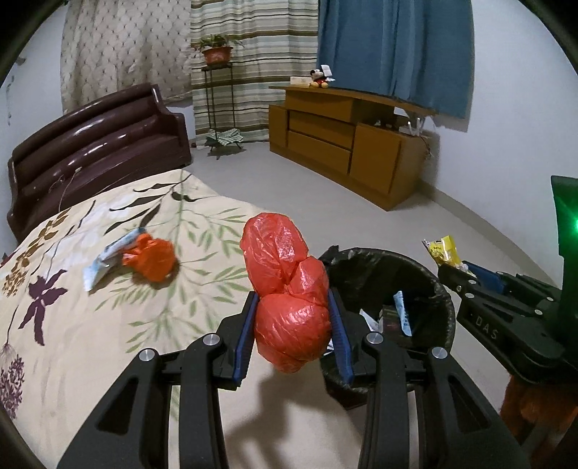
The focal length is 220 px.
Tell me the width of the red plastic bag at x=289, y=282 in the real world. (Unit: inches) 1.4 in
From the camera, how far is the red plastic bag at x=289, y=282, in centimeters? 11.0 cm
